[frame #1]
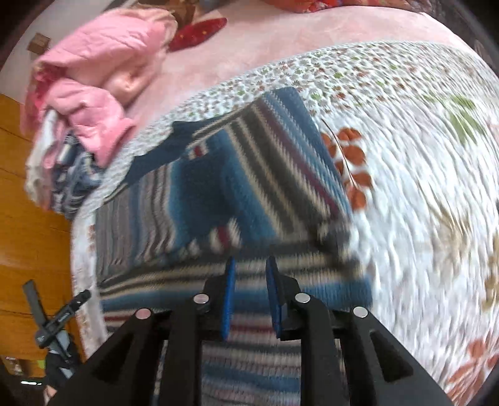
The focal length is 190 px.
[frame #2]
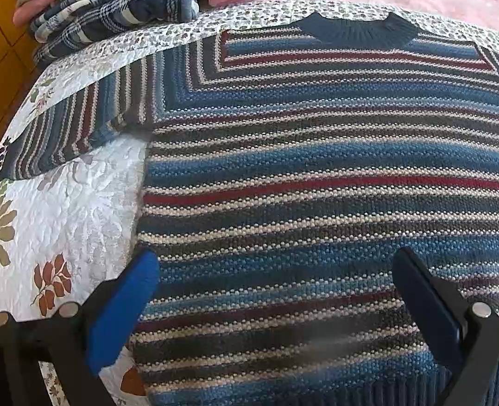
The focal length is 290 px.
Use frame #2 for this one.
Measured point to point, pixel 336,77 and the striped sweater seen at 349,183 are 152 mm apart.
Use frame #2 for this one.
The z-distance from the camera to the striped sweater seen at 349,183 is 241 mm.
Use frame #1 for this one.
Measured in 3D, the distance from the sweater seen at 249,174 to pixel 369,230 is 136 mm.
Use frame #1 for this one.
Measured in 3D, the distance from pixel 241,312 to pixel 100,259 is 363 mm.
